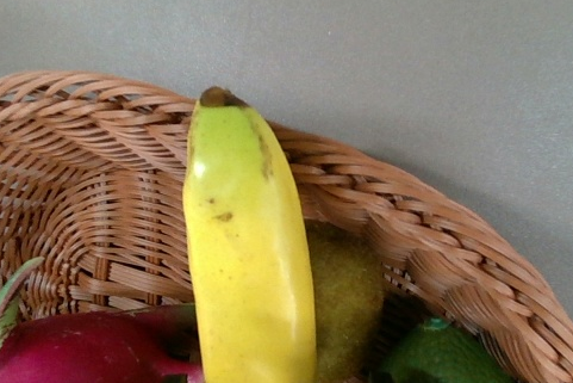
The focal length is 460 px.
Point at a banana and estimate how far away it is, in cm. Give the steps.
Pixel: (245, 226)
Opposite edges: (196, 298), (314, 307)
Size in the image = √((314 − 196)² + (307 − 298)²) = 118 px
Actual size ≈ 3.8 cm
Depth = focal length × actual size ÷ size in the image = 460 × 3.8 ÷ 118 = 14.8 cm
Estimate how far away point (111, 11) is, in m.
0.25
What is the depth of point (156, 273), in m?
0.25
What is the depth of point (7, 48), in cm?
27.0
